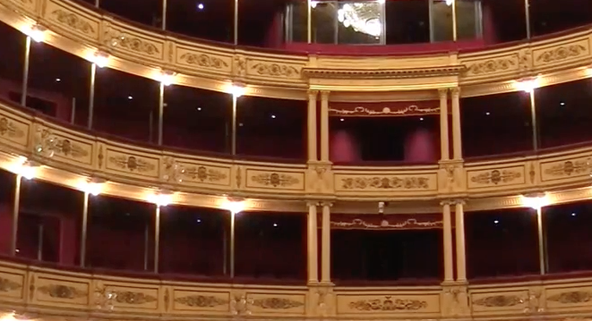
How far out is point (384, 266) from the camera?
2833 centimetres

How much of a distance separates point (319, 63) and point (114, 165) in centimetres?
735

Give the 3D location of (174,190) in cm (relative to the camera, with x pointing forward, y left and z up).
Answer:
(2478, 340, -83)

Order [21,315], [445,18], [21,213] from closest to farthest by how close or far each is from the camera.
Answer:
[21,315], [21,213], [445,18]

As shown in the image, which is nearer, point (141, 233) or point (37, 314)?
point (37, 314)

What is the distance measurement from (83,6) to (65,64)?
1.68 metres

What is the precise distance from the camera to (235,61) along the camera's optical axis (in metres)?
26.9

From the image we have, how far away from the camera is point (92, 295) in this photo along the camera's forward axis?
21.9 metres

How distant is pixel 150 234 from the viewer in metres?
27.3

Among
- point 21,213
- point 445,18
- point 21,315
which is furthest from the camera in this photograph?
point 445,18

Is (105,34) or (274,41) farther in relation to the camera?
(274,41)

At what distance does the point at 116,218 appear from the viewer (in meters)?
26.7

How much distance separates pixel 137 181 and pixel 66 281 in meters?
3.87

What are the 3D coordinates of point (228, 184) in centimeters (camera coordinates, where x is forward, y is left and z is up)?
(2566, 194, -71)

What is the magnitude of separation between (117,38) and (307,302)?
9093 millimetres

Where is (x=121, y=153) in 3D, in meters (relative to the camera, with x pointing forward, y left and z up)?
(23.95, 4.69, 0.19)

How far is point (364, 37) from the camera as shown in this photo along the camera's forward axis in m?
28.7

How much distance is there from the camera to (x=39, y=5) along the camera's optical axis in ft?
73.2

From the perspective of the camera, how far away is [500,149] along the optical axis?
28.7 meters

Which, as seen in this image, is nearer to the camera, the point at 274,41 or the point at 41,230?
the point at 41,230

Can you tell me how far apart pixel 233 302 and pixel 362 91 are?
7.75 m

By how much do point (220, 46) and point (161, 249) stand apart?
655cm

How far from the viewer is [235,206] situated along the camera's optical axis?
2583 cm
